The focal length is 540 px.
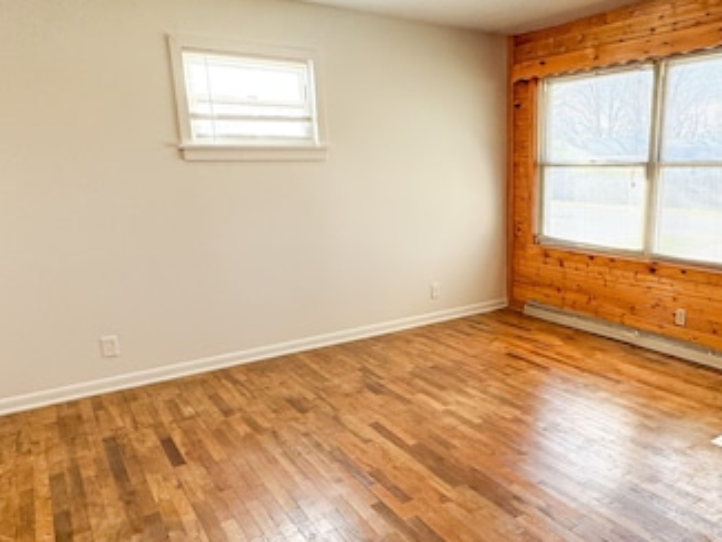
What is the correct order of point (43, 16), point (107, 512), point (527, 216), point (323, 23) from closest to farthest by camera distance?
point (107, 512) < point (43, 16) < point (323, 23) < point (527, 216)

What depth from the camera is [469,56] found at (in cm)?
499

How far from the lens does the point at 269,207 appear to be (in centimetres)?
439

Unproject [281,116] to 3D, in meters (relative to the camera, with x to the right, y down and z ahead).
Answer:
(-0.52, -1.15, 4.39)

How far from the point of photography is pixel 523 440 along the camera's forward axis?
2.74 metres

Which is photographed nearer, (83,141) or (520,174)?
(83,141)

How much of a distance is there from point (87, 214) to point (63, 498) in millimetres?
1841

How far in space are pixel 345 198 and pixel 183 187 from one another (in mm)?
1201

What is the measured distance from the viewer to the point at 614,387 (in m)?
3.29

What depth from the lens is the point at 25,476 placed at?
297 centimetres

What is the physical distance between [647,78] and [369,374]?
3.09m

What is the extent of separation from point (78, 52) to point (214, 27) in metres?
0.83

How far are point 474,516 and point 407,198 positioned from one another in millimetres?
3205

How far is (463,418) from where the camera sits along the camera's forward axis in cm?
308

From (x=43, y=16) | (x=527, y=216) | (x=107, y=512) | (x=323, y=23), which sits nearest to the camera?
(x=107, y=512)

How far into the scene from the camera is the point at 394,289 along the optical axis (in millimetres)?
4953

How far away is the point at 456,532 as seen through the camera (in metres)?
2.09

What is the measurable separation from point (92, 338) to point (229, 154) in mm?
1538

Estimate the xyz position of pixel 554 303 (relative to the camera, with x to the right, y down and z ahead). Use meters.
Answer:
(1.92, 0.32, 4.92)

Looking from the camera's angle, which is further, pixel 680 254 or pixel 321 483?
pixel 680 254

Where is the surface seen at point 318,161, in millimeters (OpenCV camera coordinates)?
(-254, -851, 4505)

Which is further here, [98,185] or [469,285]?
[469,285]

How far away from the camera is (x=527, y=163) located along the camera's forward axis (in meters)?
5.13
